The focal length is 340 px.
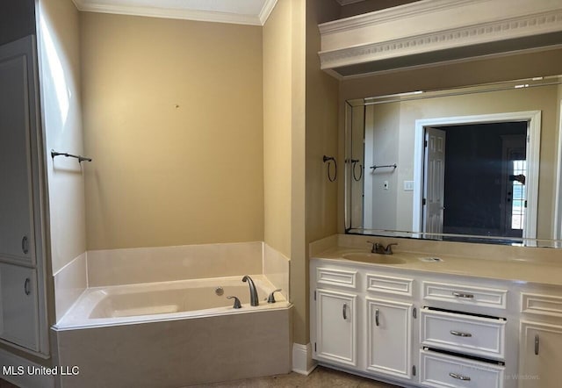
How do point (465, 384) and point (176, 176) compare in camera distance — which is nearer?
point (465, 384)

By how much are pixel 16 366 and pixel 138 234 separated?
115cm

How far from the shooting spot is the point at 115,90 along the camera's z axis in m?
2.73

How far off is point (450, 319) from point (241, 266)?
68.2 inches

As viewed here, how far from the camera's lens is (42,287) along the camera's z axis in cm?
209

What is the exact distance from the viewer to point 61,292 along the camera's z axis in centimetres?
221

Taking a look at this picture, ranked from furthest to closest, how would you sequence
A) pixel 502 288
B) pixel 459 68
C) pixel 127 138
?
pixel 127 138 → pixel 459 68 → pixel 502 288

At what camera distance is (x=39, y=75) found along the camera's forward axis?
200 cm

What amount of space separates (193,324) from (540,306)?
200 cm

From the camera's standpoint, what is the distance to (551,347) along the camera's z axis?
5.67 ft

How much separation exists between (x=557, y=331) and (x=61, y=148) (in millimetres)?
3115

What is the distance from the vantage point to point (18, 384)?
2189mm

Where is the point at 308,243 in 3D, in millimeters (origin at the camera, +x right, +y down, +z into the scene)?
(195, 350, 2369)

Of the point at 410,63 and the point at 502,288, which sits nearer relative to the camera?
the point at 502,288

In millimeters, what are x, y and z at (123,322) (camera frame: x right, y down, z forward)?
(-994, 811, 2115)

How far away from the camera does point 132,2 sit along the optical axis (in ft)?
8.59

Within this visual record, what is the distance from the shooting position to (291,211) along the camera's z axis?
2.38 m

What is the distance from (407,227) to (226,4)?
2.27 meters

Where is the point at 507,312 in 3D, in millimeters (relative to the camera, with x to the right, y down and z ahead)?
(1228, 639, 1815)

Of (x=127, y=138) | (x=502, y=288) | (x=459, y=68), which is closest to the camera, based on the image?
(x=502, y=288)

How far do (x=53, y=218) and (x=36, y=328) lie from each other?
27.8 inches

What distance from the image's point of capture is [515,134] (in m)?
2.23
